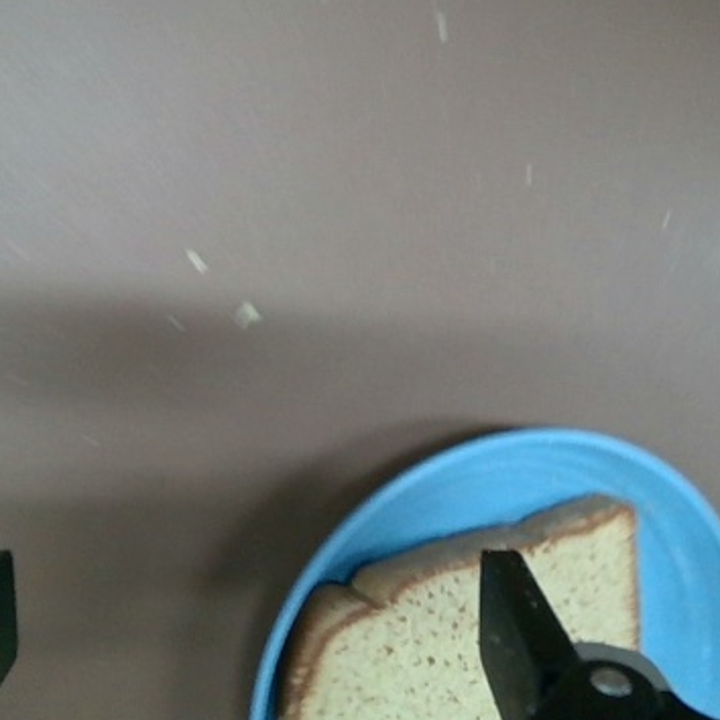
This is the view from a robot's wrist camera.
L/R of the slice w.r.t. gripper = Right
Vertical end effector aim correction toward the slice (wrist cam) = Down
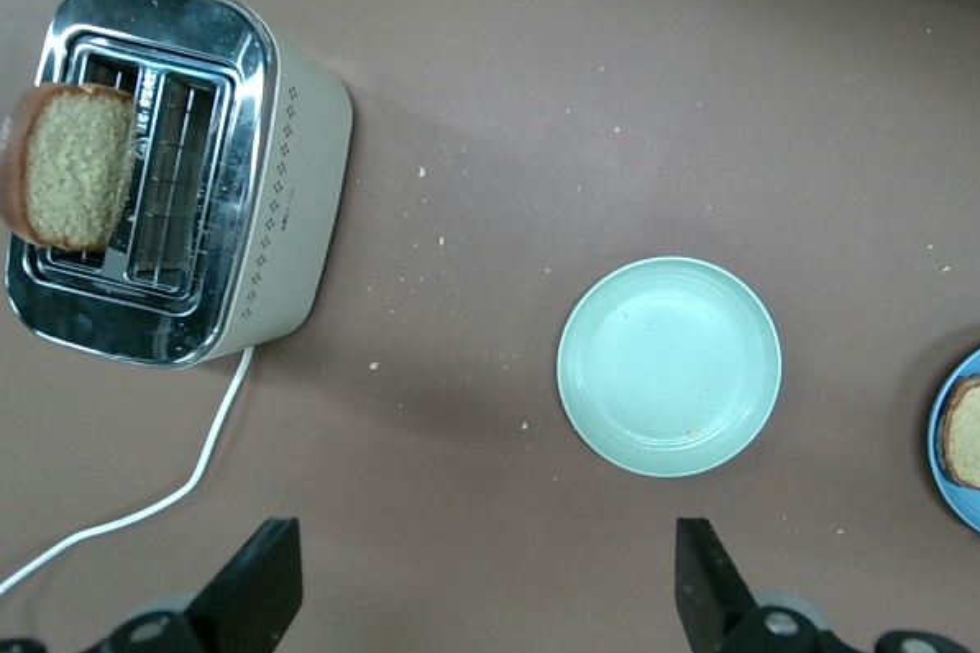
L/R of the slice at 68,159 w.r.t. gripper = Left
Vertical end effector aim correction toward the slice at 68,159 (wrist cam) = Up
